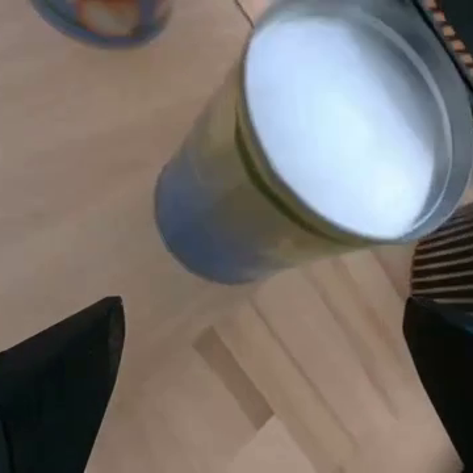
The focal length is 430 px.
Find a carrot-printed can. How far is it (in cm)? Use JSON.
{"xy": [104, 21], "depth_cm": 16.7}
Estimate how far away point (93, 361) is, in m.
0.086
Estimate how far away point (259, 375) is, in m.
0.229
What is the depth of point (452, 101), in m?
0.124
